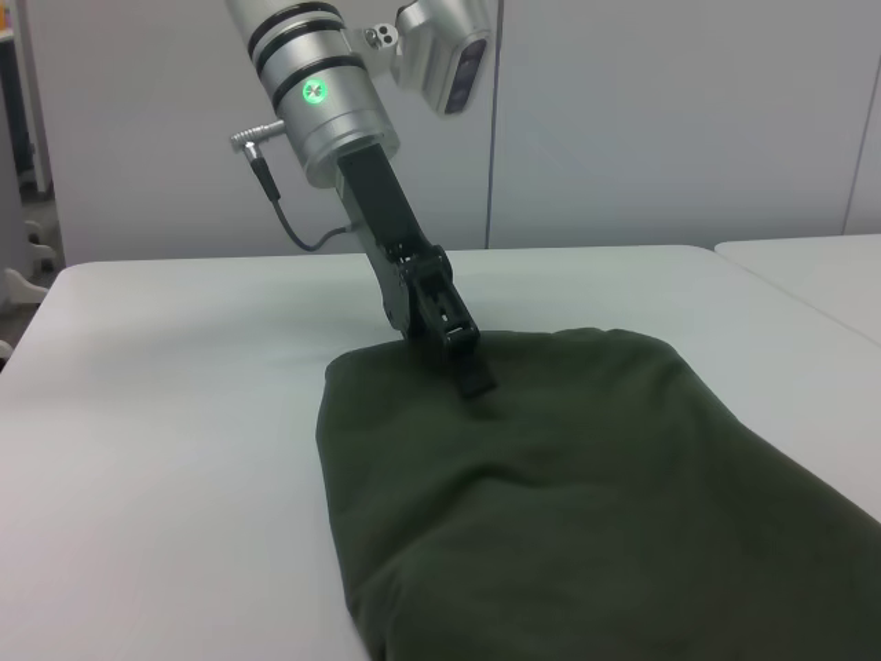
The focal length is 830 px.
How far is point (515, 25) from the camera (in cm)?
77.4
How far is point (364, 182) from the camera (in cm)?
48.5
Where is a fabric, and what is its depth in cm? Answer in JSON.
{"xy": [582, 512], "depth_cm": 38.0}
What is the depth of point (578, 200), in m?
0.85
